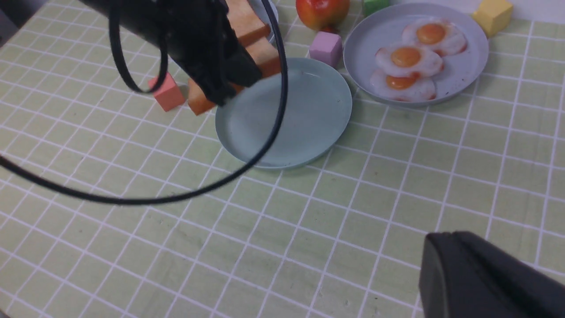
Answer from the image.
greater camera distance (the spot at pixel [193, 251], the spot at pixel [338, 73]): the spot at pixel [338, 73]
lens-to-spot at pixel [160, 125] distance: 58.6 cm
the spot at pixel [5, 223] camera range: 54.7 cm
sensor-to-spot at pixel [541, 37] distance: 53.4 cm
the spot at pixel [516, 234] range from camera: 41.2 cm
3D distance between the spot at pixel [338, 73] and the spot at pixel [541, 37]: 27.2 cm
